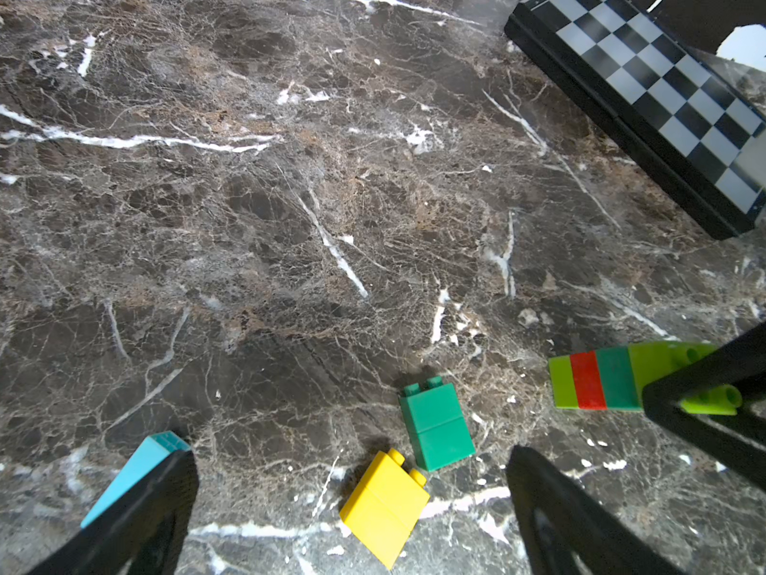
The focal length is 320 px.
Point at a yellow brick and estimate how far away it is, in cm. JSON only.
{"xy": [386, 504], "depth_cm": 17.1}
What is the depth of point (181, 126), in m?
0.241
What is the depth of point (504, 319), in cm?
23.6
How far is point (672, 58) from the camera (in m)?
0.329
